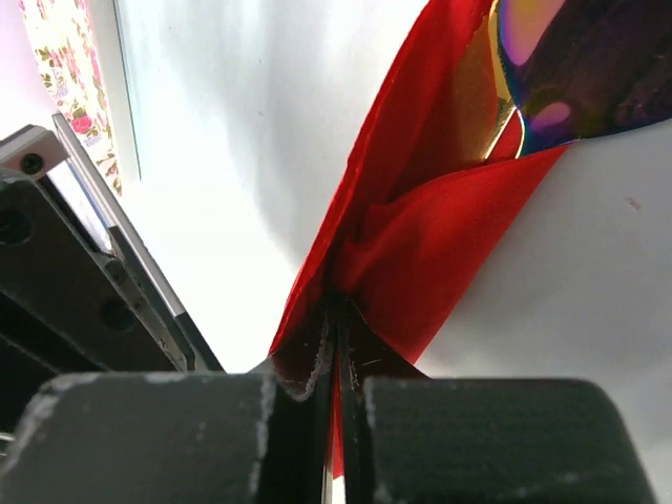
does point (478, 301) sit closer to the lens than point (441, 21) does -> no
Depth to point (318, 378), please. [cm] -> around 7.6 cm
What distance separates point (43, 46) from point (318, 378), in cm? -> around 48.8 cm
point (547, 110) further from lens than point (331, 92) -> no
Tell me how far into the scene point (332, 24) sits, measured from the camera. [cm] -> around 11.6 cm
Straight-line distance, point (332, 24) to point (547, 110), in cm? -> around 6.8 cm
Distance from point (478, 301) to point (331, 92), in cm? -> around 7.6 cm
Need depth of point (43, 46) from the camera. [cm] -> around 39.8 cm
